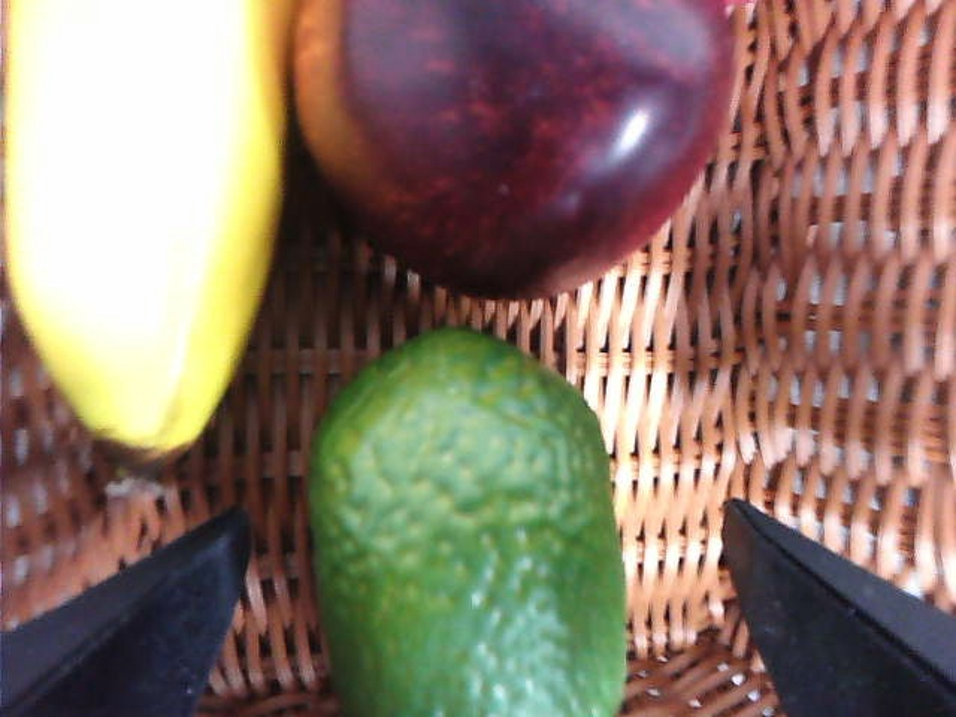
To grab the yellow banana, should the gripper move toward the left or right side of the image?
(1) right
(2) left
2
Would nudging the yellow banana rightward in the camera's view give it more room from the avocado?
(1) no
(2) yes
1
If this photo were cropped to just its left half, would most of the wicker basket located at (777, 299) survive the crop?
(1) no
(2) yes
1
Should a centred tool travel away from or towards the left side of the frame to grab the wicker basket located at (777, 299)?
(1) away from
(2) towards
1
